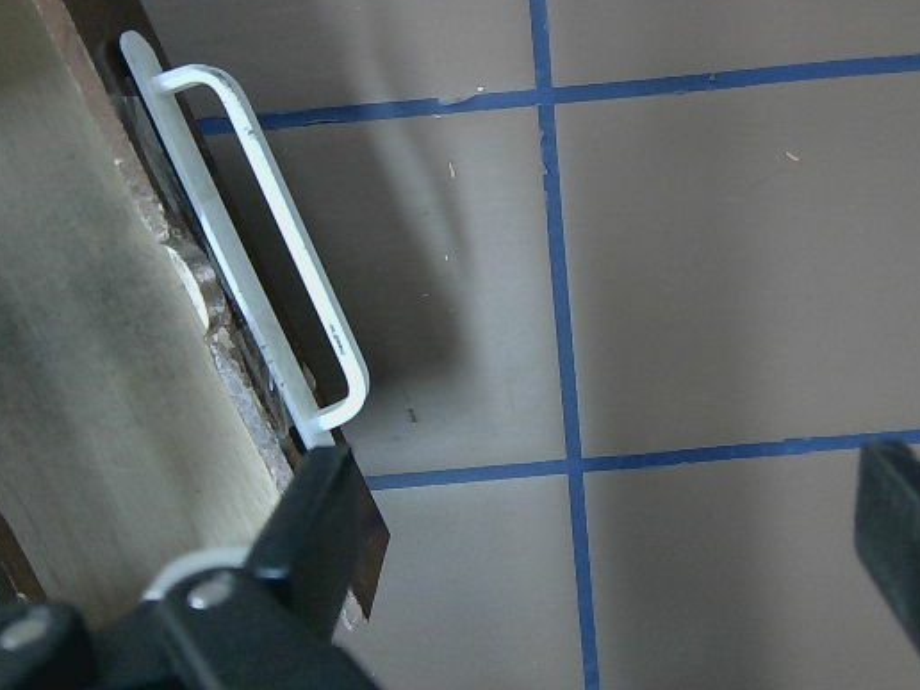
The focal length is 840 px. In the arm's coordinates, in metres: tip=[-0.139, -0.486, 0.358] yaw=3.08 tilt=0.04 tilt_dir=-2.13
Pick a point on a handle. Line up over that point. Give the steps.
Handle: pixel (157, 84)
Where the gripper would land: (566, 224)
Offset right in the image: about -0.168 m
Offset up in the image: about 0.081 m
Image right, in the arm's axes = (cos(yaw), sin(yaw)) = (cos(3.08), sin(3.08)) = (-0.998, 0.062)
Image up, in the arm's axes = (-sin(yaw), cos(yaw)) = (-0.062, -0.998)
Move = offset right * image right + offset up * image up = -0.168 * (-0.998, 0.062) + 0.081 * (-0.062, -0.998) = (0.163, -0.091) m
Goal = tip + move = (-0.139, -0.486) + (0.163, -0.091) = (0.024, -0.577) m
Distance to move = sqrt(0.163^2 + (-0.091)^2) = 0.187 m
Lined up already (within 0.02 m)? 0.187 >= 0.02, so no
